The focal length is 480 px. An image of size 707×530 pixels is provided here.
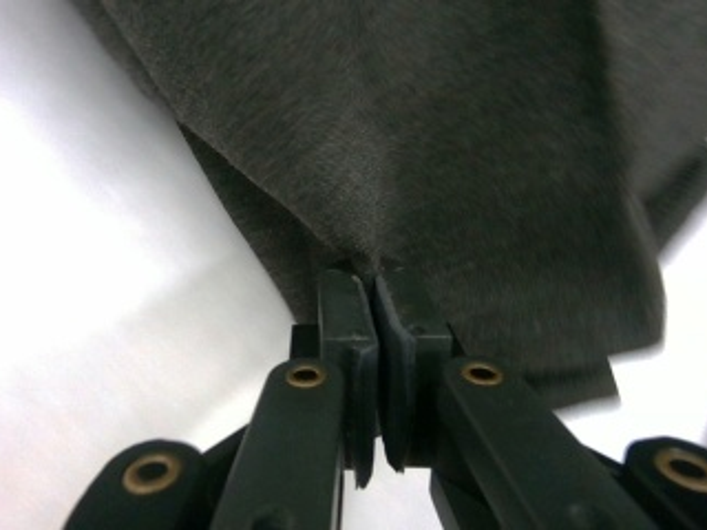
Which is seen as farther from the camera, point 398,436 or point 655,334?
point 655,334

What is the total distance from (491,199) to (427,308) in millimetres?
77

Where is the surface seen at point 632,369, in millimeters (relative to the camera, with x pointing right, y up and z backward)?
(100, -38, -178)

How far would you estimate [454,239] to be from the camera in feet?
0.465

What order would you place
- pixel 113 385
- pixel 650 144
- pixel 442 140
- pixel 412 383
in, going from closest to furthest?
1. pixel 412 383
2. pixel 113 385
3. pixel 442 140
4. pixel 650 144

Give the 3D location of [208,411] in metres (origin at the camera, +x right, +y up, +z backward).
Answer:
(-0.037, -0.037, -0.119)

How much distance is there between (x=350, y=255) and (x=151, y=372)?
0.187ft

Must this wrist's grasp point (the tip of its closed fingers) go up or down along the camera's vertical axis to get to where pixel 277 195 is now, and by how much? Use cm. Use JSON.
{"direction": "up", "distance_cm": 2.4}

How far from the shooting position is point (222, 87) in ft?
0.356

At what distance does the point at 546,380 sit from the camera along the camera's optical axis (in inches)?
6.17

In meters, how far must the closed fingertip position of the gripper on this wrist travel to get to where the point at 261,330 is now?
0.034

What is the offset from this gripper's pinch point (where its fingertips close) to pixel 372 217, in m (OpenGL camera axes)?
(0.002, 0.019, -0.008)

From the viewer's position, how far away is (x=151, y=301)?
120mm

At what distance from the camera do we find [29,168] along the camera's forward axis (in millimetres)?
118

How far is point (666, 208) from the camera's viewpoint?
0.201 m

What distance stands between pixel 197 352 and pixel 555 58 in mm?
146

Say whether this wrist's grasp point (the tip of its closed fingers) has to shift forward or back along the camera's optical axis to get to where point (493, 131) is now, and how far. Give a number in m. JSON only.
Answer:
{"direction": "forward", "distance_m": 0.040}

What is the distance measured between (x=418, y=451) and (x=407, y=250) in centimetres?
6.1

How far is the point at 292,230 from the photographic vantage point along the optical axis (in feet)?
0.395

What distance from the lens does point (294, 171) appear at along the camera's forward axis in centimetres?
11.5

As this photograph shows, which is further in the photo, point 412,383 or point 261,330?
point 261,330

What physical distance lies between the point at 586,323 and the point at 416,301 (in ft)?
0.319

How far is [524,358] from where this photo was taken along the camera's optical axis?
151mm

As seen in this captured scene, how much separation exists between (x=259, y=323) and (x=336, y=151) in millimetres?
50

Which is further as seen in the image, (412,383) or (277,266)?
(277,266)

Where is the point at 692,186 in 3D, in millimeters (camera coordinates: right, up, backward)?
(141, 33, -207)

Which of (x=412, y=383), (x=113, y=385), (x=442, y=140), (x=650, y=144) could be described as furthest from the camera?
(x=650, y=144)
